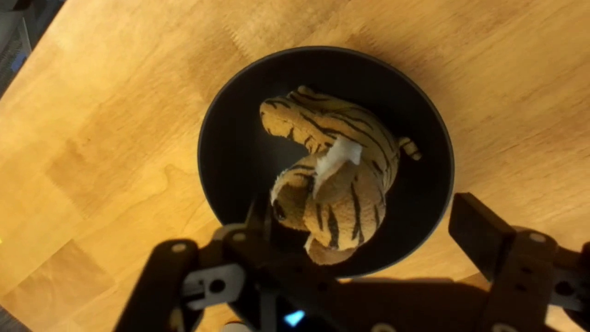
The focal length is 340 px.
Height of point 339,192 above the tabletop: 118 mm
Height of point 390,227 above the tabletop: 41 mm
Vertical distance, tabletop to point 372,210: 113 mm
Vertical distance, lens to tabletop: 266 mm
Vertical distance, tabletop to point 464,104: 0 mm
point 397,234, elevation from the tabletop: 50 mm
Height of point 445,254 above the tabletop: 0 mm
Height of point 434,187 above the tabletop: 56 mm
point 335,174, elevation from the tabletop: 112 mm
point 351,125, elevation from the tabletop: 63 mm
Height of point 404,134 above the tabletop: 27 mm
